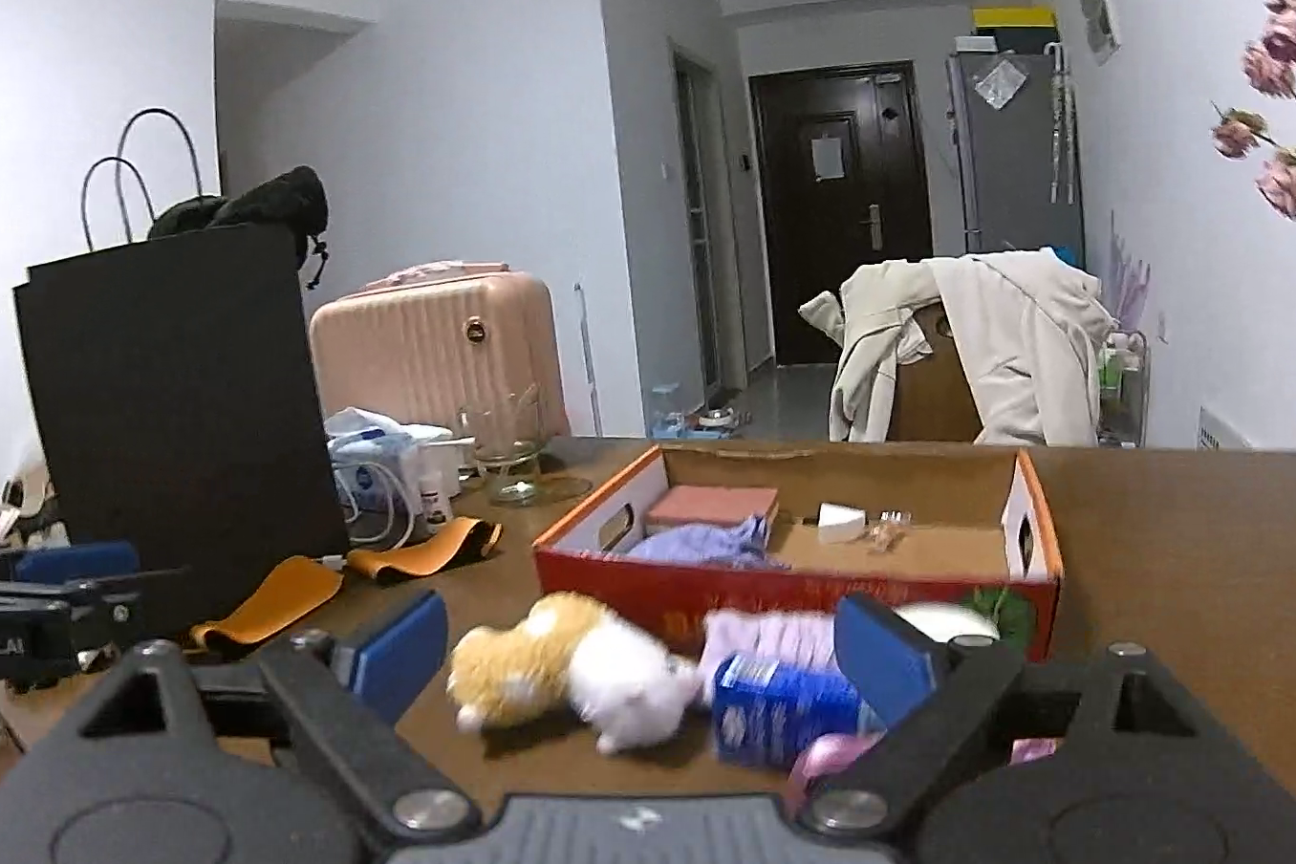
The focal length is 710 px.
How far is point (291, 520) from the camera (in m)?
0.577
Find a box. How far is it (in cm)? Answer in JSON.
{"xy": [983, 548], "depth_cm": 51.8}
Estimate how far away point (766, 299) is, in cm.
493.0
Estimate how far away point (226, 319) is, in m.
0.513
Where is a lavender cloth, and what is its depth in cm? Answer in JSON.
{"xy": [680, 539], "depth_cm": 52.1}
